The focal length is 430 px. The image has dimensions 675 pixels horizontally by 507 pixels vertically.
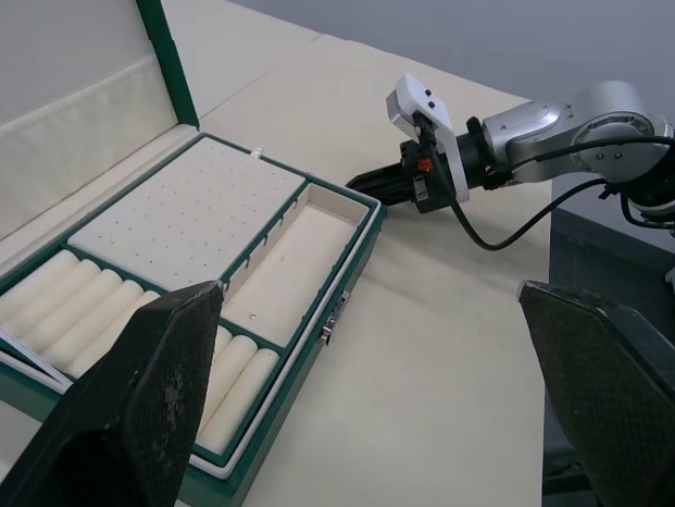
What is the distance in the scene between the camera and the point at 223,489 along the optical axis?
179 millimetres

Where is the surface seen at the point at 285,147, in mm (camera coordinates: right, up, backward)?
(-56, 114, -458)

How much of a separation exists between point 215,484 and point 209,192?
0.19 m

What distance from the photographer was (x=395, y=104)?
0.32m

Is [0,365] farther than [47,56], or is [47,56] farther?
[47,56]

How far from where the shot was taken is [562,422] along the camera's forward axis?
0.08m

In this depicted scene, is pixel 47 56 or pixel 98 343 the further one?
pixel 47 56

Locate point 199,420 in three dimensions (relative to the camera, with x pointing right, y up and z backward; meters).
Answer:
(-0.028, -0.034, -0.086)

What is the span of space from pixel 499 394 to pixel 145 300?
240 mm

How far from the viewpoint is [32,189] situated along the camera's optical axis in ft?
0.83

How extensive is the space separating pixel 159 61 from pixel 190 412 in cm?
32.1

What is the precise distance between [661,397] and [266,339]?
190 mm

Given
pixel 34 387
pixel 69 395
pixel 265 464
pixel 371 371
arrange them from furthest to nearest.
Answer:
pixel 371 371, pixel 265 464, pixel 34 387, pixel 69 395

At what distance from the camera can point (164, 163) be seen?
31.3cm

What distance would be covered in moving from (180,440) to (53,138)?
260 mm

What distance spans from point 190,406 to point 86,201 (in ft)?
0.82

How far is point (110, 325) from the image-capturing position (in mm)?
220

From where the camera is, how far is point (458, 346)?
321 millimetres

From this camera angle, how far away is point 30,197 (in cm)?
25.5

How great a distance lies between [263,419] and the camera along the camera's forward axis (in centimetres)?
20.2

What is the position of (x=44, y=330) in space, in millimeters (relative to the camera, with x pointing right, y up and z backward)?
(-147, -38, -211)

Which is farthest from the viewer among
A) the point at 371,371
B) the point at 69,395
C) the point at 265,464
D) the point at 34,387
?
the point at 371,371

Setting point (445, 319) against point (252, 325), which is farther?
point (445, 319)
